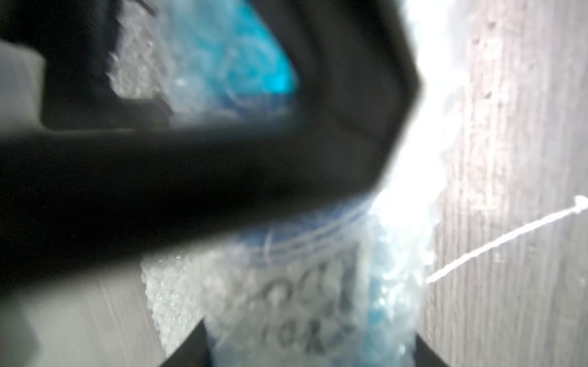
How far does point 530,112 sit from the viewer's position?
0.069 m

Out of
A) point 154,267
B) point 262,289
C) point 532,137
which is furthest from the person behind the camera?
point 154,267

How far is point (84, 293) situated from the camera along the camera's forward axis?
0.198m

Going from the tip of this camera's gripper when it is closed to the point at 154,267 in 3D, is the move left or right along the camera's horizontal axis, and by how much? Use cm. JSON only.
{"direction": "left", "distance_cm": 10.9}

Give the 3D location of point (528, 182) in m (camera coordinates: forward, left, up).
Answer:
(0.073, -0.081, -0.002)

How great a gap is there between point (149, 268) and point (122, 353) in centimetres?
12.1

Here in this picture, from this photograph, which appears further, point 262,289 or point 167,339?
point 167,339

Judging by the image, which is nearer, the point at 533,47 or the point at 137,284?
the point at 533,47

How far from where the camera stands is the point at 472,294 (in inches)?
3.43

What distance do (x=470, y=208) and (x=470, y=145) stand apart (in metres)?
0.023

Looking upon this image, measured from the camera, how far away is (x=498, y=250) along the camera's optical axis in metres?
0.081

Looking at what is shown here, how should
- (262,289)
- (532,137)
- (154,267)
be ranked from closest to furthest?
(262,289) → (532,137) → (154,267)

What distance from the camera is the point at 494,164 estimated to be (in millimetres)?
75

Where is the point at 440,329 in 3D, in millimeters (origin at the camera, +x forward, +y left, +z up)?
(95, -65, -66)

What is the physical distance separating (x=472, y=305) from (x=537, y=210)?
4.4 cm

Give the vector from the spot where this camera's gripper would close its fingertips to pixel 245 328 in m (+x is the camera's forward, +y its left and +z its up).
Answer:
(-0.050, 0.012, 0.019)

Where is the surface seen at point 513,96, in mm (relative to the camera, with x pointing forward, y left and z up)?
(69, -72, 25)

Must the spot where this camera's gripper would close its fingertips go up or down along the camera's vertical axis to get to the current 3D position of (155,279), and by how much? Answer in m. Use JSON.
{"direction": "down", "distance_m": 0.023}

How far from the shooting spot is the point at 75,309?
212 mm

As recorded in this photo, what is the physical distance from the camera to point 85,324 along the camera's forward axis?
0.213 metres

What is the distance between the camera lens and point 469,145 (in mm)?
76

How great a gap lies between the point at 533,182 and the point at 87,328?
0.366 m

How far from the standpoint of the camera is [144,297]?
16.6 cm

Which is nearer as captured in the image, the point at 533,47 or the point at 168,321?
the point at 533,47

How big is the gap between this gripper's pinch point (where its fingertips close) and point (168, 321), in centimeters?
13.7

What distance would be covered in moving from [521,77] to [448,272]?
0.239ft

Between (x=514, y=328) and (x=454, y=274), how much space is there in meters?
0.031
